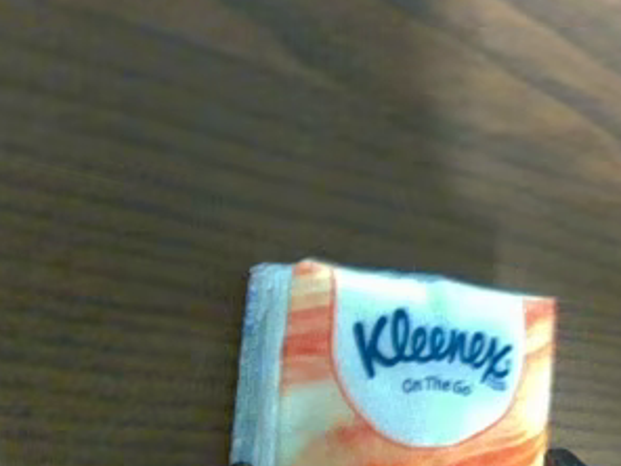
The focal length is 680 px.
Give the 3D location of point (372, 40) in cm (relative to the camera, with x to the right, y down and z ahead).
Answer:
(1.3, -3.8, 13.8)

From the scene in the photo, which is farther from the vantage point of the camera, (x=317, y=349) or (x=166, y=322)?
(x=166, y=322)

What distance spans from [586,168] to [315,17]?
0.07 m

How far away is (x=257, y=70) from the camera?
12.9cm

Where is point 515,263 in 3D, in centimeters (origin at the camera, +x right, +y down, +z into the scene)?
(4.5, 0.7, 14.4)

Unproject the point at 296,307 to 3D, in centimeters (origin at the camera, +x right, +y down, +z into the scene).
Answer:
(-0.2, 1.1, 9.7)

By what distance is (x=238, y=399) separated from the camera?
0.390ft

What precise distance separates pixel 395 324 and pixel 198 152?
4.9cm

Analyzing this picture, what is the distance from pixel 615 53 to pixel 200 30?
100 millimetres

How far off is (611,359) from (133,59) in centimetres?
11.9

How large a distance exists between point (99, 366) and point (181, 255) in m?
0.02

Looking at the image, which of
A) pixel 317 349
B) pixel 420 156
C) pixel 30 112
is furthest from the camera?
pixel 420 156

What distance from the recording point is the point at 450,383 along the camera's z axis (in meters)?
0.10

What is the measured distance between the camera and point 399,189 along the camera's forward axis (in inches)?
5.37

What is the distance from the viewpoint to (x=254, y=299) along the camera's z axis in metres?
0.12

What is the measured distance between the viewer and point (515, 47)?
150 mm

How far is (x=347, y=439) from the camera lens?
9.4 centimetres

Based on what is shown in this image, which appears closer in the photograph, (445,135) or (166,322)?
(166,322)

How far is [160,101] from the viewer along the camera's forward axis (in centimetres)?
12.3

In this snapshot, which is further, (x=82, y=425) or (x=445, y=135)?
(x=445, y=135)

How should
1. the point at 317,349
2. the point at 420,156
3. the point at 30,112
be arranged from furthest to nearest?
the point at 420,156
the point at 30,112
the point at 317,349

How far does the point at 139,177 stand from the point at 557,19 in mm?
101

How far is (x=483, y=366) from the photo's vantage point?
0.10m
